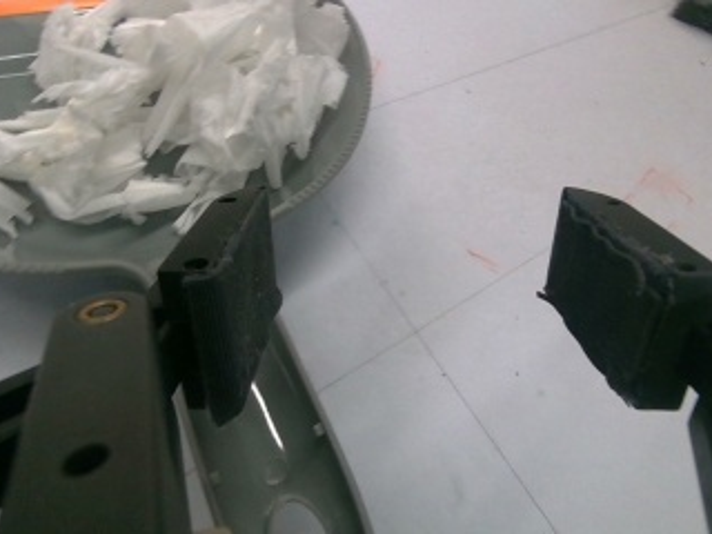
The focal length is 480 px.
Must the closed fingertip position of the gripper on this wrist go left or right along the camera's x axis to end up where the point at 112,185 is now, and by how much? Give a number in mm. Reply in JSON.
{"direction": "left", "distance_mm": 83}

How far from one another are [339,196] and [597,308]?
0.369ft

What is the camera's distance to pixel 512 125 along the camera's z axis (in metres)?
0.217

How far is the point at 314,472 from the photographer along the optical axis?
13.5cm

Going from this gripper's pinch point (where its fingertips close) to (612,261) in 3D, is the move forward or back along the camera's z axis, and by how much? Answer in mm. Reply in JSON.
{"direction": "back", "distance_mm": 21}

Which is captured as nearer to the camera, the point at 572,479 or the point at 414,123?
the point at 572,479

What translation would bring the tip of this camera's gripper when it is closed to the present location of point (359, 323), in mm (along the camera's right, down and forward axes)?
(-10, 24, 55)

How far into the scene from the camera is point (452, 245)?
180 millimetres

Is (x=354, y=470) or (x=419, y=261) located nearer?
(x=354, y=470)

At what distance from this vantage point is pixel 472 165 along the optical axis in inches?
7.94

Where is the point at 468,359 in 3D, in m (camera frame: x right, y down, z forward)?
(0.038, 0.031, 0.160)

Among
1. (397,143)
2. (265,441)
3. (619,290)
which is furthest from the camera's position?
(397,143)

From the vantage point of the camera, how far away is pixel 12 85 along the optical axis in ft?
0.593

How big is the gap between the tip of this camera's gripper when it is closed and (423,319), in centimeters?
6.3

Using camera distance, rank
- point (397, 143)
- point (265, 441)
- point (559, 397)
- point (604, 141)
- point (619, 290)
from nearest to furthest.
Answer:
point (619, 290), point (265, 441), point (559, 397), point (397, 143), point (604, 141)

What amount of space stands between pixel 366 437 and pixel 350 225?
0.075 metres

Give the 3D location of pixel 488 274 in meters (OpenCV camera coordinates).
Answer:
(0.049, 0.003, 0.177)

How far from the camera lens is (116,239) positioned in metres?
0.149

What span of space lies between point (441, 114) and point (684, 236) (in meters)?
0.119

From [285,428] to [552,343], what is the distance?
96mm

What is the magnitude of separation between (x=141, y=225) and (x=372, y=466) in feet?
0.333

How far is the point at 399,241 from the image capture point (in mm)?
178

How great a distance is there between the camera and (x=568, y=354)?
16.7 centimetres

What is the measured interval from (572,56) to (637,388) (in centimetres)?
22.6

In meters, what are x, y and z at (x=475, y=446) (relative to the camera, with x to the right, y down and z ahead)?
(0.037, 0.056, 0.147)

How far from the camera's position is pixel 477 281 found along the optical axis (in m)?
0.175

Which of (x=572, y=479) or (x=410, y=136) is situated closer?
(x=572, y=479)
